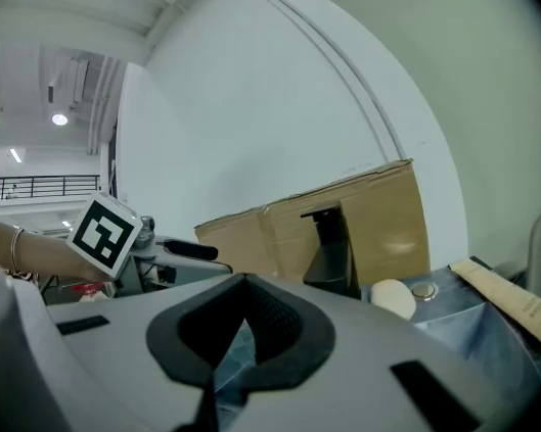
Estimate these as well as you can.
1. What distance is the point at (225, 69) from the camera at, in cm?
~39.7cm
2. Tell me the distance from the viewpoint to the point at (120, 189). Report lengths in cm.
~129.5cm
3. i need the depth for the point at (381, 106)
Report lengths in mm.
~218mm
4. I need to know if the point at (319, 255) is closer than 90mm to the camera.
no
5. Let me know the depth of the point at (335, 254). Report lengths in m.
~0.172m
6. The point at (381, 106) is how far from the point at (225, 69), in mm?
~516mm
